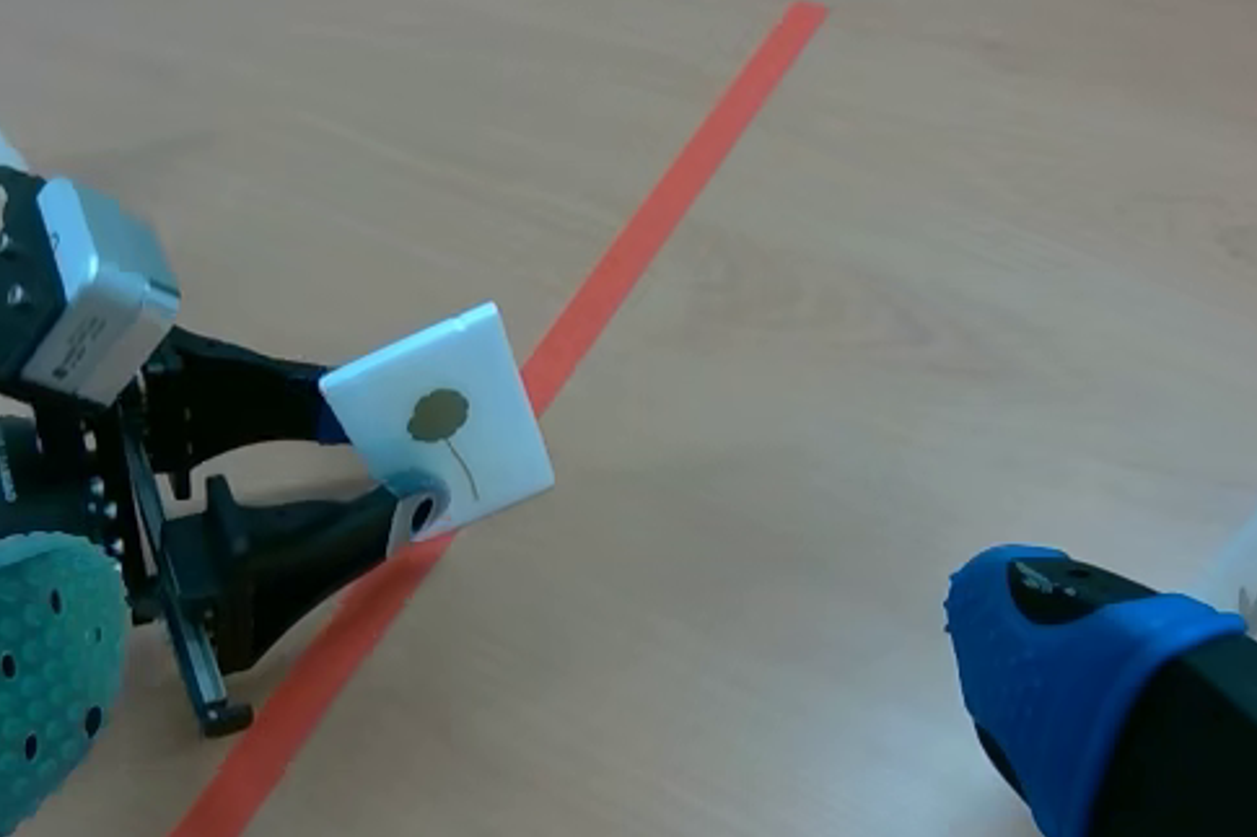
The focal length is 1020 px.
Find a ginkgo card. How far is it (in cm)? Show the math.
Pixel: (436, 405)
Endpoints: (363, 461), (525, 393)
Apparent size = sqrt((525 - 363)^2 + (461 - 393)^2) = 176 px
Physical size ≈ 5.6 cm
Depth = focal length * physical size / apparent size = 1020 * 5.6 / 176 = 32.5 cm
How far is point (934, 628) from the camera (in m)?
0.339
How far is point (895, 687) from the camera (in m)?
0.330
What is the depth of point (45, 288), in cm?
24.7
